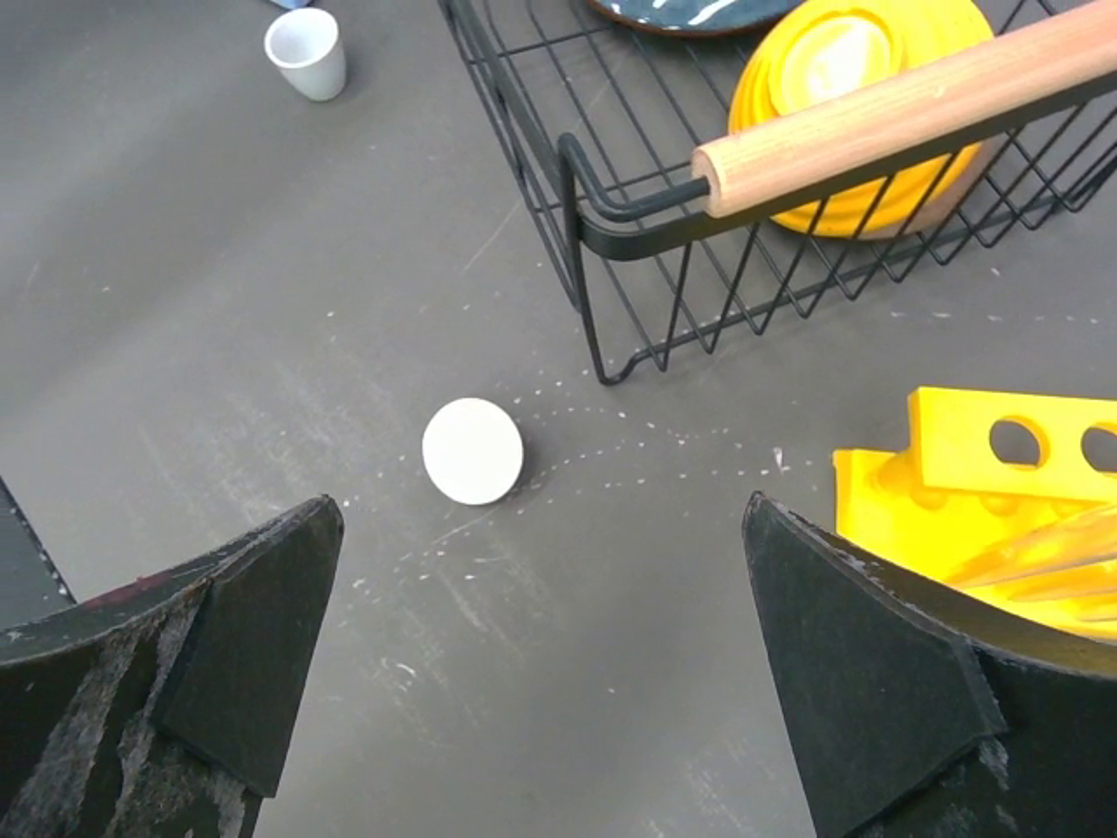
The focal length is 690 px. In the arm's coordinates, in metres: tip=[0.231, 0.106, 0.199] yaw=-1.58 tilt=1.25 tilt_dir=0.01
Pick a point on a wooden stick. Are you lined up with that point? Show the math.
Wooden stick: pixel (751, 166)
Spot straight below the gripper: (565, 613)
Gap right in the image ≈ 0.051 m
Gap up in the image ≈ 0.083 m
Image right, in the arm's axes = (cos(yaw), sin(yaw)) = (cos(-1.58), sin(-1.58)) = (-0.009, -1.000)
Image up, in the arm's axes = (-sin(yaw), cos(yaw)) = (1.000, -0.009)
Move = gap right · image right + gap up · image up = 0.051 · (-0.009, -1.000) + 0.083 · (1.000, -0.009) = (0.083, -0.052) m
Goal = tip + move = (0.231, 0.106) + (0.083, -0.052) = (0.314, 0.054) m
Length of the move = √(0.083² + (-0.052)²) = 0.098 m
Lined up (within 0.02 m)? 0.098 ≥ 0.02, so no
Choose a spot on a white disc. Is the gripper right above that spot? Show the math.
White disc: pixel (472, 440)
Spot straight below the gripper: (565, 613)
Gap right in the image ≈ -0.046 m
Gap up in the image ≈ 0.081 m
Image right, in the arm's axes = (cos(yaw), sin(yaw)) = (cos(-1.58), sin(-1.58)) = (-0.009, -1.000)
Image up, in the arm's axes = (-sin(yaw), cos(yaw)) = (1.000, -0.009)
Move = gap right · image right + gap up · image up = -0.046 · (-0.009, -1.000) + 0.081 · (1.000, -0.009) = (0.081, 0.045) m
Goal = tip + move = (0.231, 0.106) + (0.081, 0.045) = (0.312, 0.151) m
Length of the move = √(0.081² + 0.045²) = 0.093 m
Lined up (within 0.02 m)? 0.093 ≥ 0.02, so no
